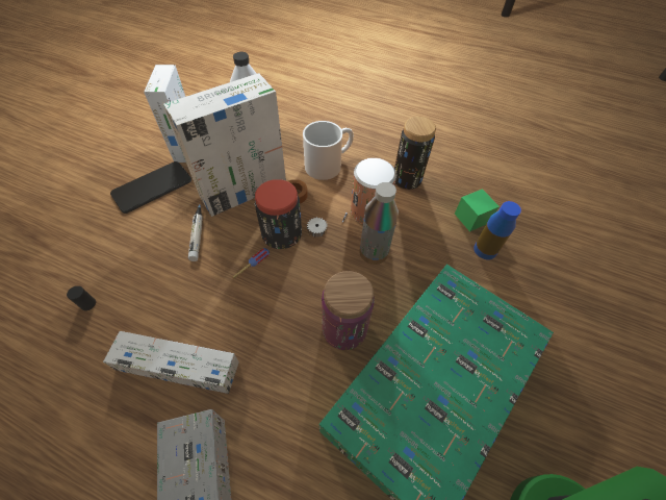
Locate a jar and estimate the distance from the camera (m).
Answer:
(414, 151), 0.706 m

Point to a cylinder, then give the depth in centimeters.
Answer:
[81,298], 60.4 centimeters

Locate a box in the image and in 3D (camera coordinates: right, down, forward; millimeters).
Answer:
[437,391], at (140, 189, 514)

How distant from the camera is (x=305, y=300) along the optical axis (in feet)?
2.127

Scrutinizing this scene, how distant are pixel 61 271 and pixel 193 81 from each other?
0.582m

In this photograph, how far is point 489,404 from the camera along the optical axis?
0.505 m

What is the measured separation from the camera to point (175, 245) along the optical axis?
27.79 inches

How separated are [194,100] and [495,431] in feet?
2.099

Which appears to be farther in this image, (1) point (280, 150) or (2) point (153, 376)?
(1) point (280, 150)

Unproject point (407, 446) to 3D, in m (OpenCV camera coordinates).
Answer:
(0.092, 0.243, 0.476)

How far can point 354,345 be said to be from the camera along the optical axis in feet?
1.921

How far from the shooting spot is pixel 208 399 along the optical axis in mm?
556

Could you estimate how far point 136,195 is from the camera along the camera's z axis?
0.761m

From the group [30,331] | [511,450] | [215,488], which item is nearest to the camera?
[215,488]

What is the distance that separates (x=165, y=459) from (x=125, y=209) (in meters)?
0.481

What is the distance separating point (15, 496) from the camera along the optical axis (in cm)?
48.7

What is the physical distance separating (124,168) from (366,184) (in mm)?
529

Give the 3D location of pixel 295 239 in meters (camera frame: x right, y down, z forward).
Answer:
(-0.068, -0.020, 0.692)

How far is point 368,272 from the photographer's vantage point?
682 mm

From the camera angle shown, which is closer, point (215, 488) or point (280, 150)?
point (215, 488)
